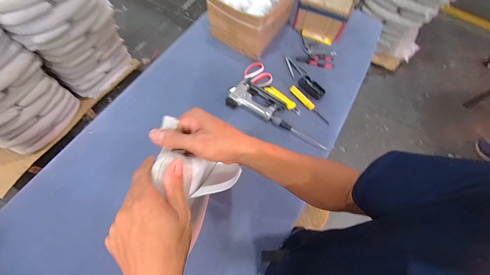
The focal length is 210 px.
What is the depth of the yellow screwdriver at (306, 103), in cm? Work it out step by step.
Edge pixels: (290, 86), (329, 124)
Actual size across the view ≈ 20.7 cm
Apparent size = √((329 - 290)² + (124 - 86)²) = 54 px
Distance from the camera = focal length · actual size / apparent size = 210 · 20.7 / 54 = 80.5 cm
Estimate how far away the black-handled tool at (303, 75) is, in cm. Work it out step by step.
Edge pixels: (285, 57), (323, 96)
Actual size across the view ≈ 22.3 cm
Apparent size = √((323 - 285)² + (96 - 57)²) = 54 px
Distance from the camera = focal length · actual size / apparent size = 210 · 22.3 / 54 = 86.7 cm
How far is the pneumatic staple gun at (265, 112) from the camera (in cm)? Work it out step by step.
Edge pixels: (230, 88), (270, 120)
Actual size across the view ≈ 19.1 cm
Apparent size = √((270 - 230)² + (120 - 88)²) = 51 px
Distance from the camera = focal length · actual size / apparent size = 210 · 19.1 / 51 = 78.6 cm
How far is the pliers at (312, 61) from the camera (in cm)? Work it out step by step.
Edge pixels: (295, 58), (334, 65)
Actual size across the view ≈ 16.7 cm
Apparent size = √((334 - 295)² + (65 - 58)²) = 40 px
Distance from the camera = focal length · actual size / apparent size = 210 · 16.7 / 40 = 87.7 cm
